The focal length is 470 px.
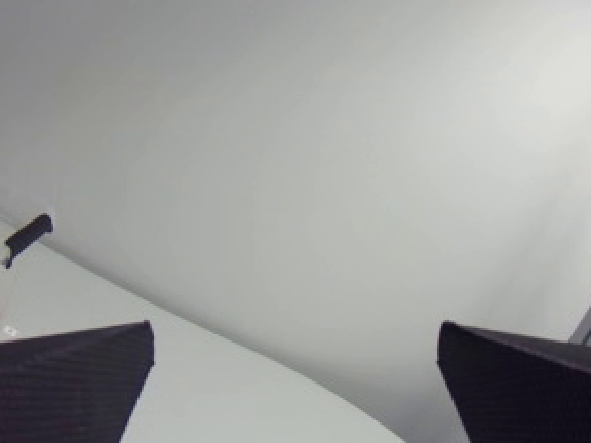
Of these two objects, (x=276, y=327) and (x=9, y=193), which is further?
(x=276, y=327)

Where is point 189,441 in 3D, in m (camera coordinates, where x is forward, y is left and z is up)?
(0.528, 0.132, -0.276)

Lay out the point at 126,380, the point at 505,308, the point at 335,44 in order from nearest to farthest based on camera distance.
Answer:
the point at 126,380
the point at 335,44
the point at 505,308

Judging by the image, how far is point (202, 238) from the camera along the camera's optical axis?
2.597ft

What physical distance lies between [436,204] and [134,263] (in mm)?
544

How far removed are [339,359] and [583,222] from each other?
560 millimetres

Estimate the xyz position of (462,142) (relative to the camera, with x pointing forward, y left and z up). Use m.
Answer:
(0.764, -0.289, 0.136)

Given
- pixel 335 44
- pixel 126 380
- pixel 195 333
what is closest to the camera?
pixel 126 380

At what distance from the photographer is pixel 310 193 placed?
2.554ft

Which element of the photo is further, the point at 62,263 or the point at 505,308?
the point at 505,308

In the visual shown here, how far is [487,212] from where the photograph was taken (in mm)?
797

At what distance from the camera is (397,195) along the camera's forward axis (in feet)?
2.57

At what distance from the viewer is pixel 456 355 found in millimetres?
93

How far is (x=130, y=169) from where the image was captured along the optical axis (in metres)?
0.76

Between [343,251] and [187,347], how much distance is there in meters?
0.31

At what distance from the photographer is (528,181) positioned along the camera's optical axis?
785 mm

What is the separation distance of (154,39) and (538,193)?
736 millimetres

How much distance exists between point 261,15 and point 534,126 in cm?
51.8

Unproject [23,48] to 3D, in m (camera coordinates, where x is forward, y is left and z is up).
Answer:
(0.695, 0.489, 0.309)

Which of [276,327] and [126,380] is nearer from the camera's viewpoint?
[126,380]

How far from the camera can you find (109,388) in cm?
8.0

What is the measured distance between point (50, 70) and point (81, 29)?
0.299ft

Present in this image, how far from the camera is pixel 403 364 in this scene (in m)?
0.87
